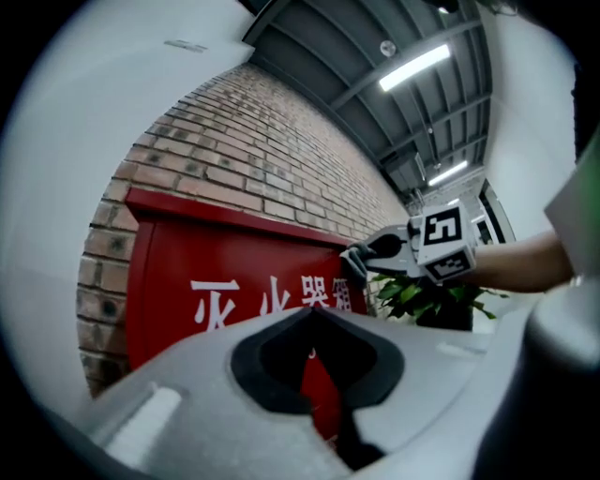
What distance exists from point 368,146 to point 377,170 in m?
0.472

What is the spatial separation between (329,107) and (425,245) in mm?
2387

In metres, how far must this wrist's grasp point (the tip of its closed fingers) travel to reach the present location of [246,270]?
0.074

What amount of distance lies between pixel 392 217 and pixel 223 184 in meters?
1.921

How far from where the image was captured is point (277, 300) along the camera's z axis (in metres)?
0.144

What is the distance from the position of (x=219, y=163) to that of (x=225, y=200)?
5.29 inches

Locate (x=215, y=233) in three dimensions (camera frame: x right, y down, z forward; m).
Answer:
(-0.089, -0.004, 0.126)

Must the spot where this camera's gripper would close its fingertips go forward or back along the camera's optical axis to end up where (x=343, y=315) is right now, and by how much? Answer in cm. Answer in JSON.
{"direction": "back", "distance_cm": 1.8}

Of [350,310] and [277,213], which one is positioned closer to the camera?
[350,310]

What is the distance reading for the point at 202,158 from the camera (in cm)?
33.0

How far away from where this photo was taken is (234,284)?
122 millimetres

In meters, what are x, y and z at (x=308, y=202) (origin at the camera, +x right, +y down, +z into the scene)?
(0.015, -0.147, 0.583)

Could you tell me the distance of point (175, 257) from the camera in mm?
95

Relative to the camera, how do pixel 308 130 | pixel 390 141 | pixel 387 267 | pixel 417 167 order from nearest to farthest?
1. pixel 387 267
2. pixel 308 130
3. pixel 390 141
4. pixel 417 167

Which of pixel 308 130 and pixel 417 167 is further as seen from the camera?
pixel 417 167

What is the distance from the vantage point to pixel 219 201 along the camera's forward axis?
13.18 inches

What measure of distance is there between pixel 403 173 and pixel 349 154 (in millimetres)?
1960

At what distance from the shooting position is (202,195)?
0.307 meters

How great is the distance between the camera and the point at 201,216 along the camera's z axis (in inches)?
4.37

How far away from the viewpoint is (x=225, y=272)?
0.120m

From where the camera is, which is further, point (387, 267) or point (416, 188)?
point (416, 188)

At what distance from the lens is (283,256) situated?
17.0 centimetres

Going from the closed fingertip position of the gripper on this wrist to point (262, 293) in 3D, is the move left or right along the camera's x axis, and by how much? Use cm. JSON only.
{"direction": "left", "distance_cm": 5.2}

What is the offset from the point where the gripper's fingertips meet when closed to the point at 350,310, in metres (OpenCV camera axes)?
(0.067, 0.069, 0.106)

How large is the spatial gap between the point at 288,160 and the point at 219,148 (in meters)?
0.303

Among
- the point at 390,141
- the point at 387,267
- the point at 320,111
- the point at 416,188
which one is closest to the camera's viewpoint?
the point at 387,267

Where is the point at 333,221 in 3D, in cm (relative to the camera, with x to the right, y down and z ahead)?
(13.2, -7.6, 65.7)
